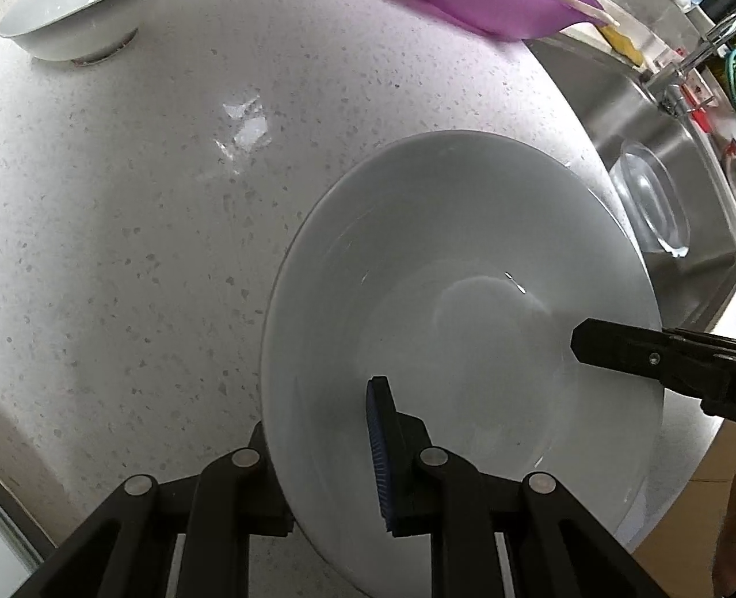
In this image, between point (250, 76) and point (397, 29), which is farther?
point (397, 29)

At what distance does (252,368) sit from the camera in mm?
130

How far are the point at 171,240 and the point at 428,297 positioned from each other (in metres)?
0.11

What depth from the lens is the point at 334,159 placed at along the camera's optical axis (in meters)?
0.16

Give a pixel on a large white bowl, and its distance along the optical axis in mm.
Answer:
[465, 288], 148 mm

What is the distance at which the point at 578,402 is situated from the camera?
143 millimetres

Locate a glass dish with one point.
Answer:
[655, 200]

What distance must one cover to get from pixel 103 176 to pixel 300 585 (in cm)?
20.7

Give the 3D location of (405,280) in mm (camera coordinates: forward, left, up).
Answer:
(141, -15, 8)

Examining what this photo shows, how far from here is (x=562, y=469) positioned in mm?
130

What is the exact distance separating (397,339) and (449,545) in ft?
0.30

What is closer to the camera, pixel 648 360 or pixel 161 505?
pixel 161 505

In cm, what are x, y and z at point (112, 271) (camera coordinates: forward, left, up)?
(12.2, 10.7, 1.2)

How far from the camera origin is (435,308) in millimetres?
144

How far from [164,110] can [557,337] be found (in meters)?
0.23

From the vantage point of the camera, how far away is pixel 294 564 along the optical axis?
11.5cm

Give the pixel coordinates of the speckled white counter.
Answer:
(119,275)

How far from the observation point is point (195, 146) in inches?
5.64

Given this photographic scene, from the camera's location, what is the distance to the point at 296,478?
6.9 cm

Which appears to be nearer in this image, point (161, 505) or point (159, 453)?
point (161, 505)
